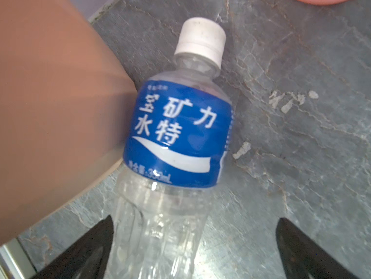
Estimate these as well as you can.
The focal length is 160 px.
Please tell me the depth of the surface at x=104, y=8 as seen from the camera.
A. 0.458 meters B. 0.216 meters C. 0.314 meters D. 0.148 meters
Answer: D
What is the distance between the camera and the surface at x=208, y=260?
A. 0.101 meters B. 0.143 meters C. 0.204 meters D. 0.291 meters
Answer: B
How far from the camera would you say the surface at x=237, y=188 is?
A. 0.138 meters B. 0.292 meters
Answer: A
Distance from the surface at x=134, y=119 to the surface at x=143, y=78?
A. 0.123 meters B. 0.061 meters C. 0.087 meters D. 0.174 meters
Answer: B
